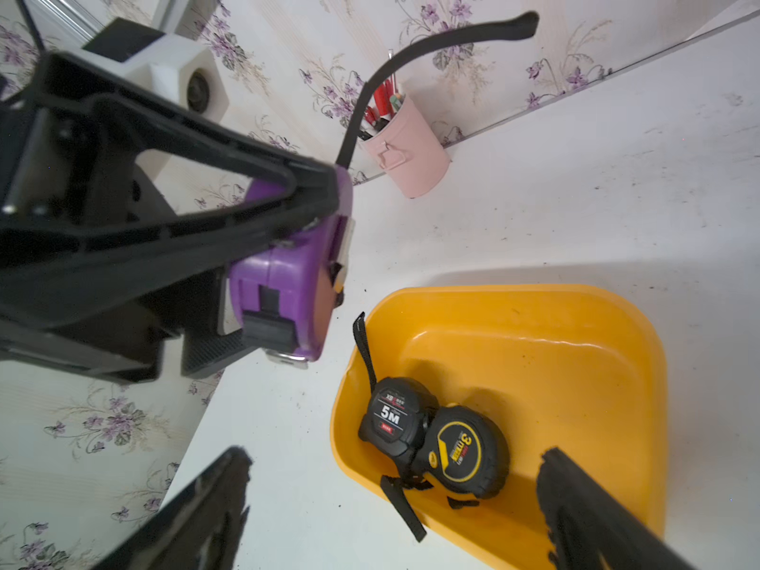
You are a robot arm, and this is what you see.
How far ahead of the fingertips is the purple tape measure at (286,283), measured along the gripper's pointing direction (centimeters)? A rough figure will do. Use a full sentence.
Along the gripper's pointing direction, the purple tape measure at (286,283) lies ahead of the fingertips by 4 cm.
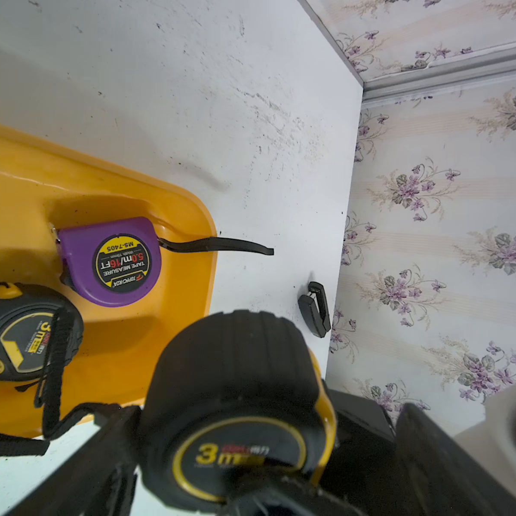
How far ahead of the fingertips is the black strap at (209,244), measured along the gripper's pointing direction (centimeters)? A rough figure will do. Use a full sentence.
Along the gripper's pointing direction, the black strap at (209,244) lies ahead of the fingertips by 18 cm.
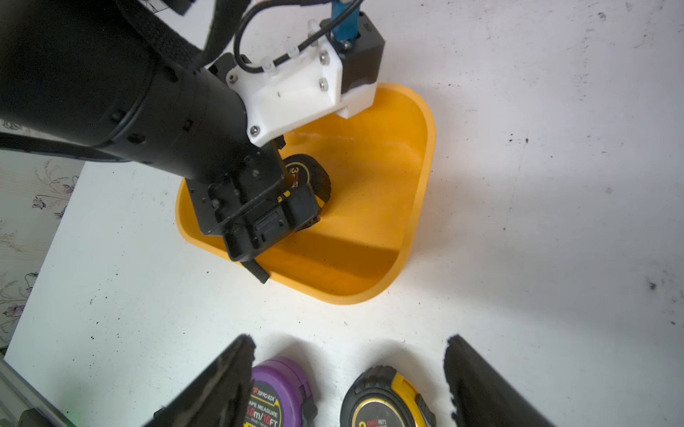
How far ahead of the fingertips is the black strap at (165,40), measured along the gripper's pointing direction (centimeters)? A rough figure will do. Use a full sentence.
Along the gripper's pointing direction, the black strap at (165,40) lies ahead of the fingertips by 5 cm.
